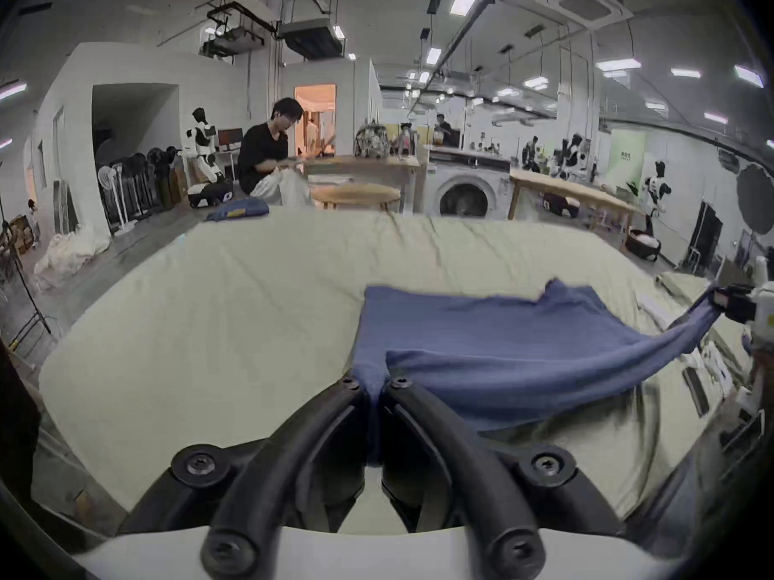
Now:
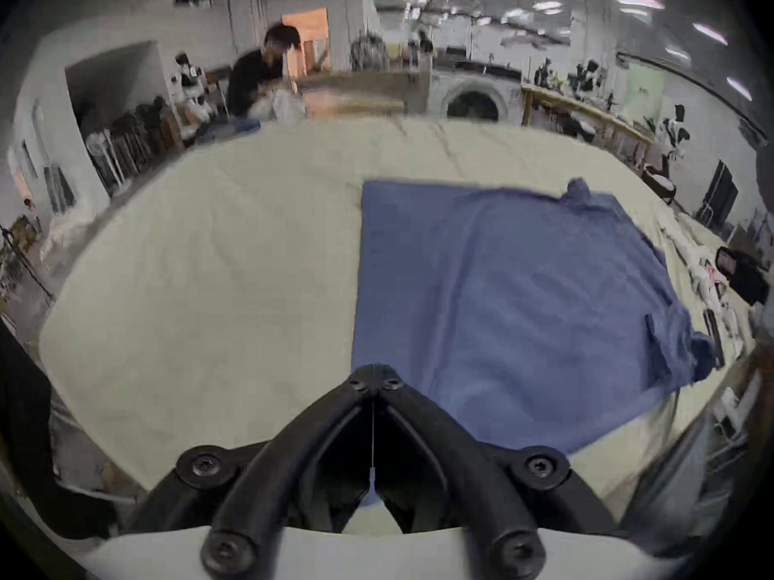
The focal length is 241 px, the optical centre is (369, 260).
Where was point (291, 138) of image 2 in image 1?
[297, 229]
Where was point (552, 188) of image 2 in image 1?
[531, 291]
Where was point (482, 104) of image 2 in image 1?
[472, 194]
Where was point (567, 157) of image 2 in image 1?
[548, 252]
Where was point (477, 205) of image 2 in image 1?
[459, 313]
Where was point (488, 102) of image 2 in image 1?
[478, 192]
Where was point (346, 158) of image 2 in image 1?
[347, 260]
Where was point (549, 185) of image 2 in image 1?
[528, 288]
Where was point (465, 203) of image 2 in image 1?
[449, 311]
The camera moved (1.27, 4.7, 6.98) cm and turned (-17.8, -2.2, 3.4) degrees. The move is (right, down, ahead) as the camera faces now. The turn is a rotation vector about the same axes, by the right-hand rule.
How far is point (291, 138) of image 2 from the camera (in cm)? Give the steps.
Same point in image 1: (297, 229)
Lens distortion: too large to triangulate
Estimated depth ≈ 65.1 cm
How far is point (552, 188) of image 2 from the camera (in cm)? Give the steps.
Same point in image 1: (531, 291)
Lens distortion: too large to triangulate
Estimated depth ≈ 42.9 cm
